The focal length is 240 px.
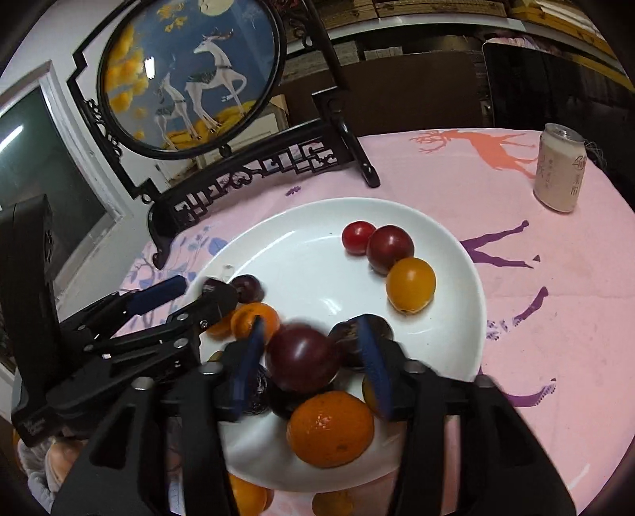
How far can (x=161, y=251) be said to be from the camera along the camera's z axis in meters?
0.37

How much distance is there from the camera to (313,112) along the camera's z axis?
93.2cm

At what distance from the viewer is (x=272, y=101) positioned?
2.980ft

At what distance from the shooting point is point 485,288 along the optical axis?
157mm

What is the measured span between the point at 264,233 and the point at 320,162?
173 millimetres

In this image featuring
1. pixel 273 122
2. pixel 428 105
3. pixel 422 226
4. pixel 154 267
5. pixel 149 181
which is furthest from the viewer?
pixel 273 122

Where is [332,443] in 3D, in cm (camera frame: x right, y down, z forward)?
(0.9, 8.7, 9.1)

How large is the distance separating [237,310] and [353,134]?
0.877 ft

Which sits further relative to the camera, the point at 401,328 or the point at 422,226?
the point at 422,226

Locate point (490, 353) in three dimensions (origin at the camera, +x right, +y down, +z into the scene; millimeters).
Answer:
(120, 65, 125)

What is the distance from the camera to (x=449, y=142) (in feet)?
1.08

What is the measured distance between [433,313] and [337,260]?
10.3 centimetres

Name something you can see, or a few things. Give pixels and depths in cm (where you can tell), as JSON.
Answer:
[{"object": "carved screen", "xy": [190, 79], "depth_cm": 24.3}, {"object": "pink tablecloth", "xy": [556, 278]}, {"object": "large orange", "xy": [329, 428], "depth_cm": 9.4}, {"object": "plum", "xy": [301, 357], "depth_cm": 10.5}, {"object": "cherry tomato", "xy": [357, 237], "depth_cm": 20.9}, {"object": "yellow tomato", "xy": [410, 284], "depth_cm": 15.0}]

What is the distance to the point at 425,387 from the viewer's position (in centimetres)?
6.2

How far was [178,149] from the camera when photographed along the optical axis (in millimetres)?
308

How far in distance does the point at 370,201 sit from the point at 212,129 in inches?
10.07

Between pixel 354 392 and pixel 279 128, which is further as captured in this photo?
pixel 279 128

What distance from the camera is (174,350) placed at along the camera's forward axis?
0.09 m
